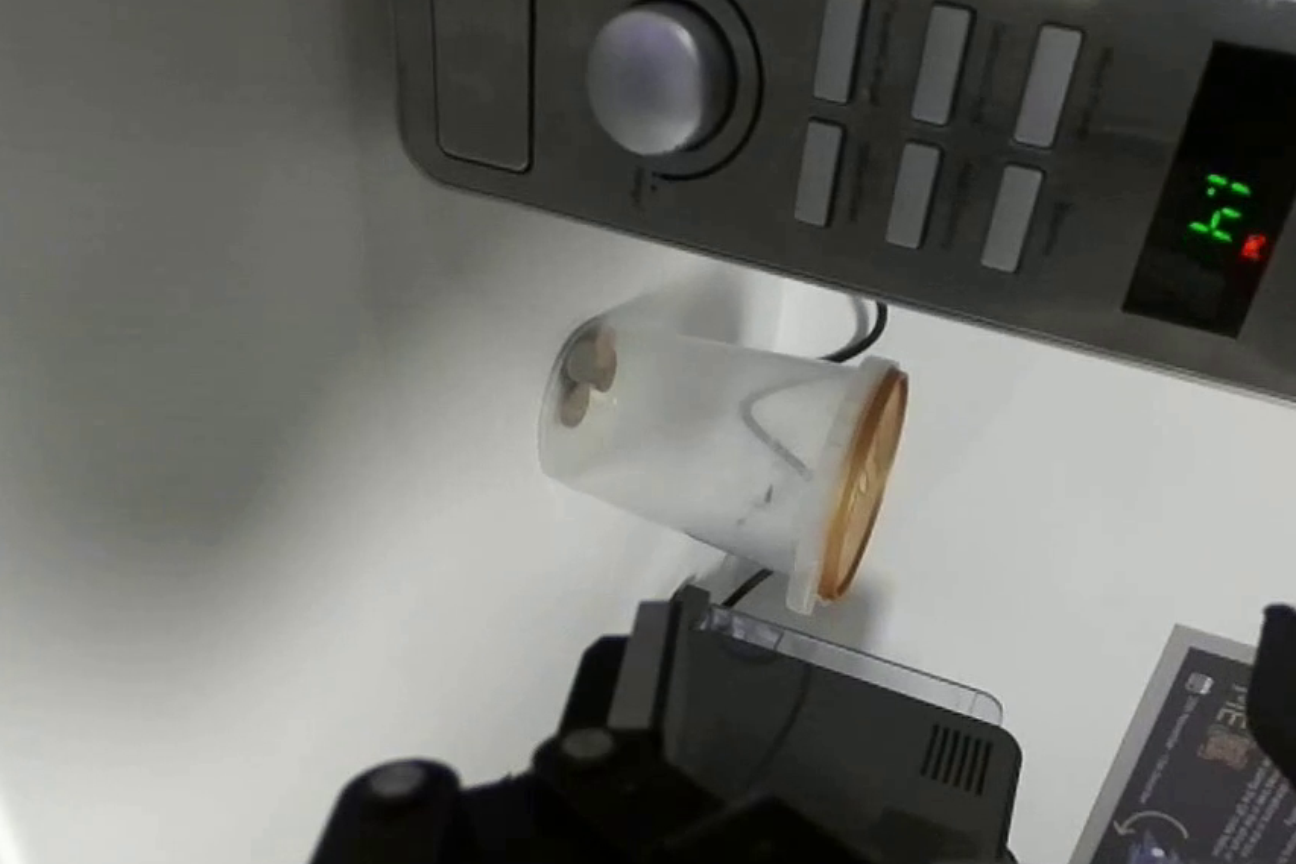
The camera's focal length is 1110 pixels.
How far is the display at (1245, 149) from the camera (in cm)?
20.4
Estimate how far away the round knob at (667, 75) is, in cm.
24.9
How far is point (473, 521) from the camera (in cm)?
41.1
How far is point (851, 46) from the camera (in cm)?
23.0
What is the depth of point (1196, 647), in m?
0.84
